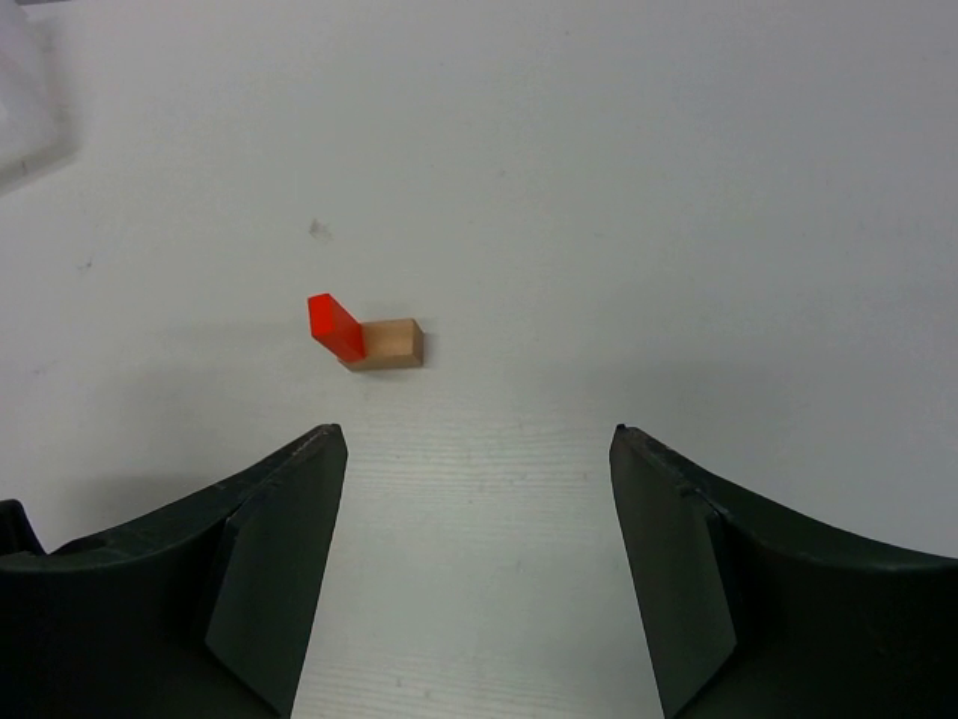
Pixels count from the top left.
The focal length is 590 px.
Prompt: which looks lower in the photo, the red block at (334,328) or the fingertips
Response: The fingertips.

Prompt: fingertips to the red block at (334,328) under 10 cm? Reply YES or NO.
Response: NO.

